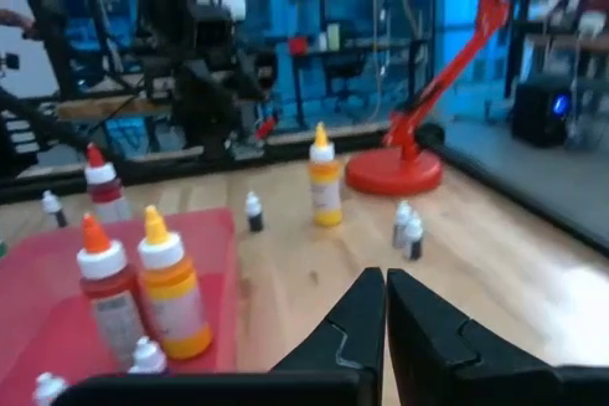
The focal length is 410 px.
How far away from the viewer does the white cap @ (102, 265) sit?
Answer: The distance from the camera to the white cap @ (102, 265) is 261 millimeters.
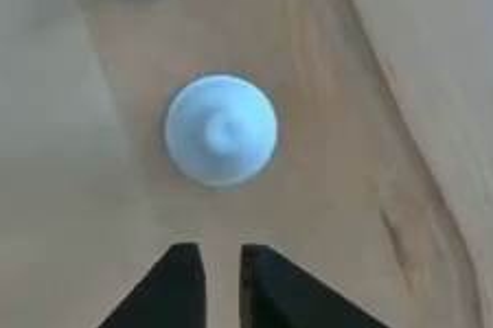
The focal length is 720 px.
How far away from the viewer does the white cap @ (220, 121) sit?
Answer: The distance from the camera to the white cap @ (220, 121) is 136 millimeters.
